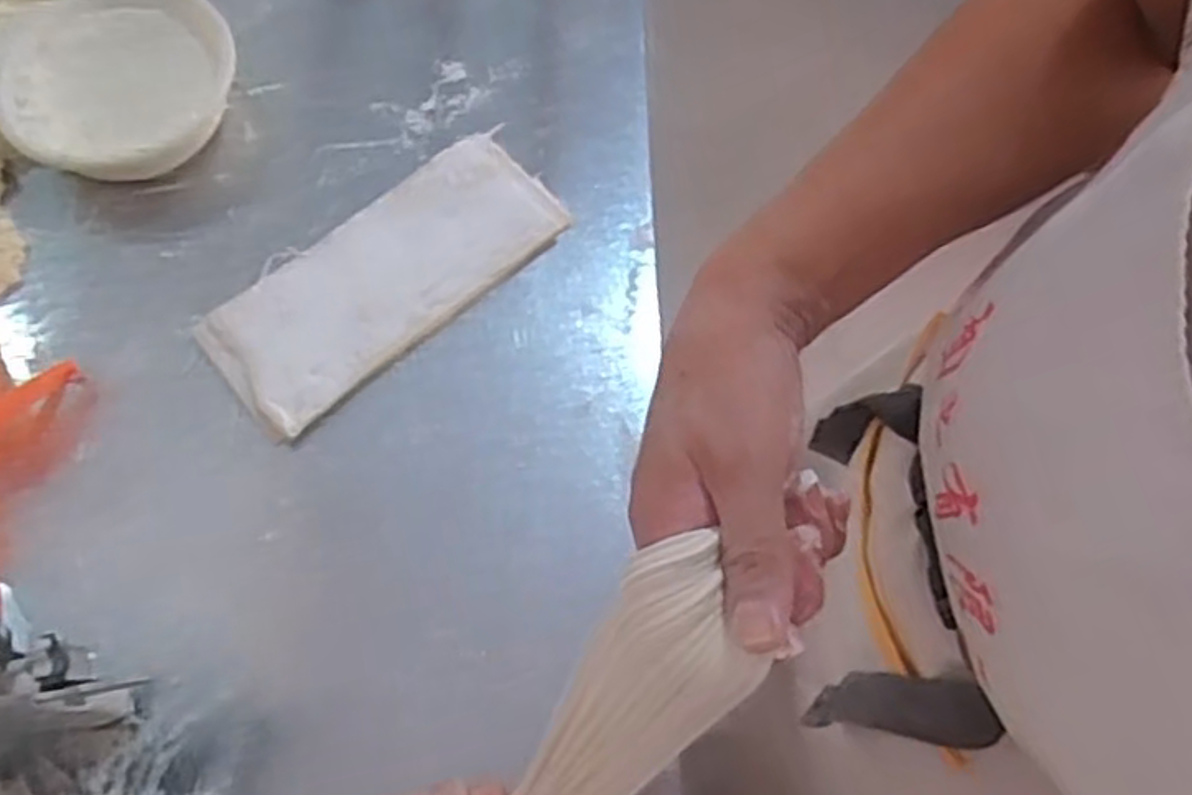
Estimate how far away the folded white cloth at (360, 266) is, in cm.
78.5
